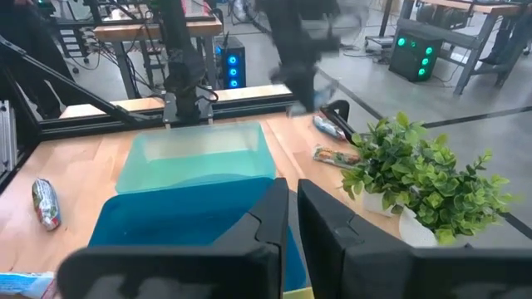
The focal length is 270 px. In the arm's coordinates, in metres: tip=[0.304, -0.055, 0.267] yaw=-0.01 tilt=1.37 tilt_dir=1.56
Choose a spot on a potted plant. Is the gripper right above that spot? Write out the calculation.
Potted plant: at (386, 145)
Going straight down, the gripper lands: below the picture
Gap right in the picture: about 0.171 m
Gap up in the picture: about 0.261 m
Picture right, in the arm's axes = (cos(yaw), sin(yaw)) = (cos(-0.01), sin(-0.01)) = (1.000, -0.010)
Picture up, in the arm's axes = (-sin(yaw), cos(yaw)) = (0.010, 1.000)
Move = gap right * picture right + gap up * picture up = 0.171 * (1.000, -0.010) + 0.261 * (0.010, 1.000) = (0.174, 0.259) m
Goal = tip + move = (0.304, -0.055) + (0.174, 0.259) = (0.478, 0.204) m
Length of the move = sqrt(0.174^2 + 0.259^2) = 0.312 m
Lined up (within 0.02 m)? 0.312 >= 0.02, so no
